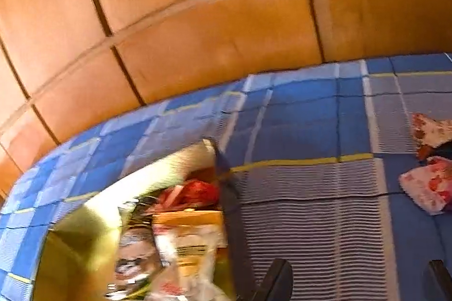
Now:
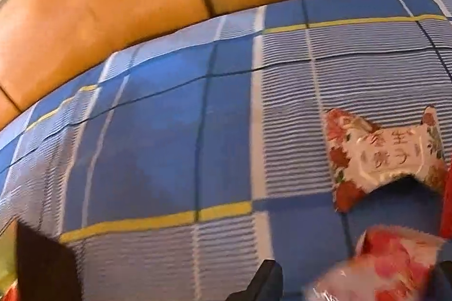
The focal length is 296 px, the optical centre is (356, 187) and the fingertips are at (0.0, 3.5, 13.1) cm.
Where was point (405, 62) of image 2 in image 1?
out of view
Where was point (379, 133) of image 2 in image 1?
[440, 122]
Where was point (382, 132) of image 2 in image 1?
[441, 121]
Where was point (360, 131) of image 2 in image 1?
[430, 120]
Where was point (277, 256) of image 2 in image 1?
[387, 177]
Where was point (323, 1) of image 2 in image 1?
[403, 59]
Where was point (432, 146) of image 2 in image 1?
out of view
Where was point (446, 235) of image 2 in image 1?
out of view
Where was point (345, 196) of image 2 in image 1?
[423, 152]
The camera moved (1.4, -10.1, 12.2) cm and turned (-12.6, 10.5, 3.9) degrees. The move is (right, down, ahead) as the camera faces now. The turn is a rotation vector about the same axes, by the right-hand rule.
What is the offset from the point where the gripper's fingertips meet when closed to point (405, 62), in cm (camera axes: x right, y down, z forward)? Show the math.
In image 1: out of view, so can't triangulate
Depth ≈ 20.0 cm
Right of the camera ≈ 3.6 cm
Down from the camera ≈ -9.2 cm
From the fingertips = (right, down, depth) − fingertips = (3.6, -9.2, 20.0) − (0.0, 3.5, 13.1) = (3.6, -12.7, 6.9) cm
Between the fingers? no
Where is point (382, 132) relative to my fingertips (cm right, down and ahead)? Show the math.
In image 1: (441, 121)
Lens distortion: too large to triangulate
Depth ≈ 13.9 cm
Right of the camera = (x − centre x) × depth / focal length = (382 − 356) × 13.9 / 296 = 1.2 cm
Down from the camera = (y − centre y) × depth / focal length = (132 − 187) × 13.9 / 296 = -2.6 cm
From the fingertips = (right, down, depth) − fingertips = (1.2, -2.6, 13.9) − (0.0, 3.5, 13.1) = (1.2, -6.1, 0.8) cm
Between the fingers? no
